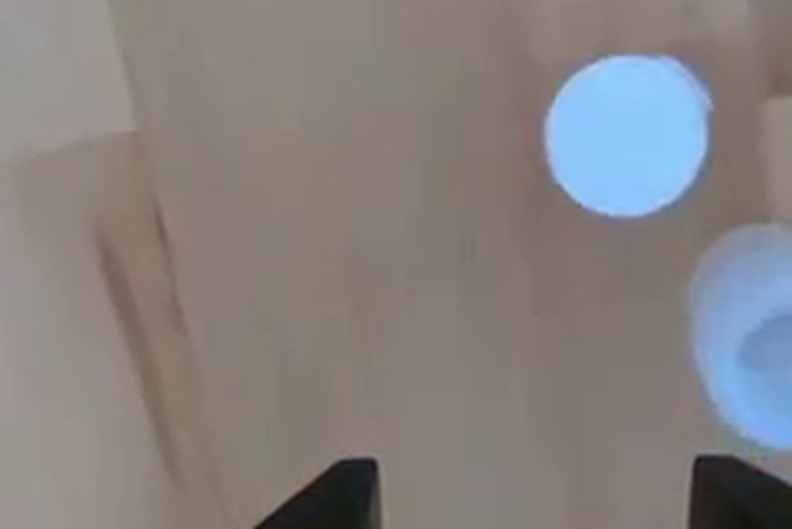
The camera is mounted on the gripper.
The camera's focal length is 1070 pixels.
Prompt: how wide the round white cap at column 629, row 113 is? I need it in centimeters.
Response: approximately 2.5 cm

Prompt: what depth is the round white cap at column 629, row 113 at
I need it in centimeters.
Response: approximately 16.9 cm

